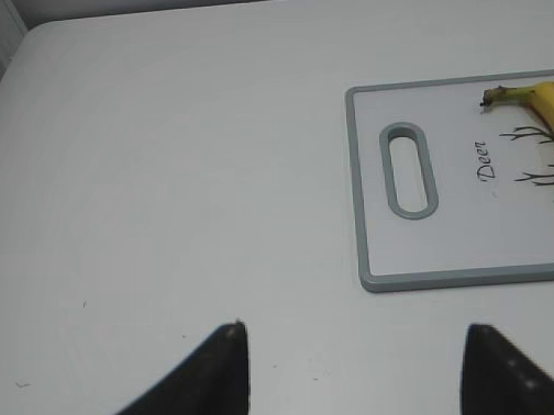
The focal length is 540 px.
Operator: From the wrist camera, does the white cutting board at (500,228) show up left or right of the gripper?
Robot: right
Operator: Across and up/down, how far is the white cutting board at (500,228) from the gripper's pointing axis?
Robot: right 116 mm, then down 78 mm
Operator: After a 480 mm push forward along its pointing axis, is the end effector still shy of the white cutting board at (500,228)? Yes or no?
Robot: no
